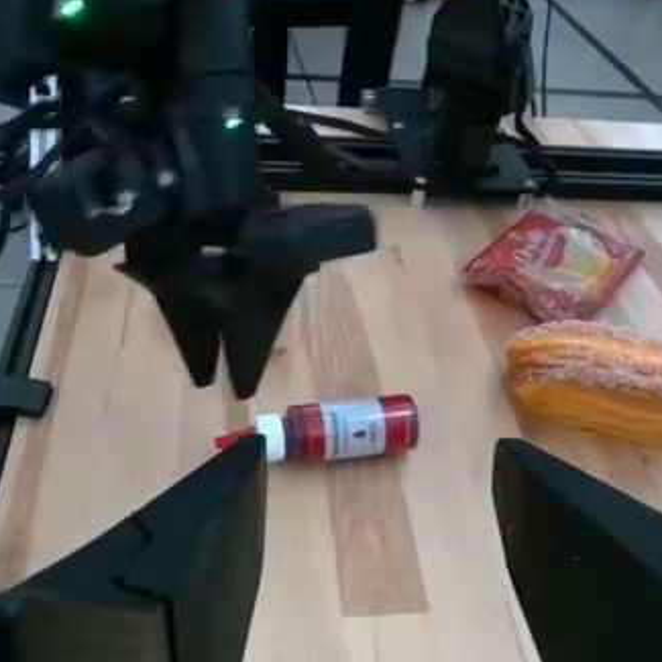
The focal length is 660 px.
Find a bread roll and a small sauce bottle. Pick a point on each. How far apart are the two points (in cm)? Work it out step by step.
Bread roll: pixel (601, 379), depth ≈ 40.8 cm
Small sauce bottle: pixel (357, 428), depth ≈ 38.7 cm
Gap in the image plane ≈ 15.5 cm
Depth gap = 40.8 − 38.7 = 2.1 cm
Straight-line distance = √(gap in the image plane² + depth gap²) = √(15.5² + 2.1²) = 15.6 cm
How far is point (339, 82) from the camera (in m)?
1.04
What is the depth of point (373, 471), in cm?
40.3
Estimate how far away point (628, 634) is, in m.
0.07
